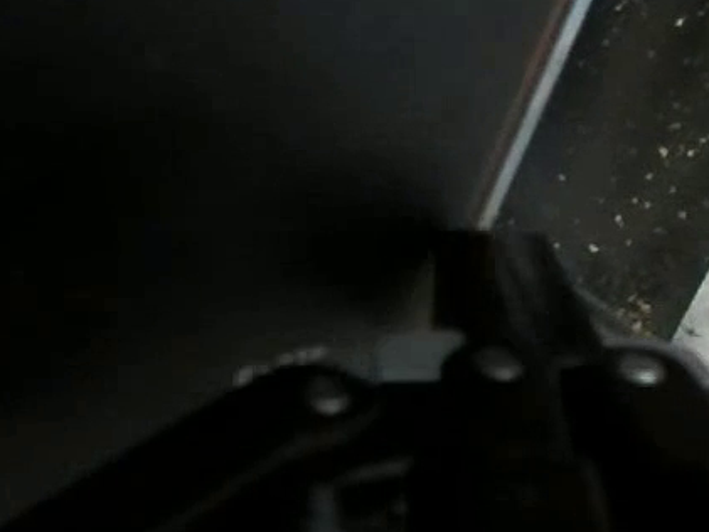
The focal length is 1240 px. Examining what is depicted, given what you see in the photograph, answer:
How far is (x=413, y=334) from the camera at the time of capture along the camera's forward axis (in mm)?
180

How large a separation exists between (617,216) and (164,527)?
0.693 feet

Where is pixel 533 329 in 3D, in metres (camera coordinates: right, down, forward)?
(0.020, 0.007, 0.142)

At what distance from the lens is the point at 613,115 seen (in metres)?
0.291

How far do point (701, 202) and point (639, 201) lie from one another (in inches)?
0.58

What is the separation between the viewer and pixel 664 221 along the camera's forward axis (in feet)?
0.941

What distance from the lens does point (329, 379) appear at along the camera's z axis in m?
0.123

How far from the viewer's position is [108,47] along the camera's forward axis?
0.105 metres

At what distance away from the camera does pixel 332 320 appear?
16.0 centimetres

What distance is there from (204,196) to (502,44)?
0.163ft

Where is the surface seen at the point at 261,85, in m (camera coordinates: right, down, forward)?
(-0.009, -0.018, 0.123)

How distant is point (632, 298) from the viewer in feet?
0.964

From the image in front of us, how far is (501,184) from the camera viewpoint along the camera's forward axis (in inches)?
6.94

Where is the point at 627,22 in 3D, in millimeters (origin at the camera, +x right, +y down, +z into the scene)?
(63, -57, 287)

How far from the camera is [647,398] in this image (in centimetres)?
12.6
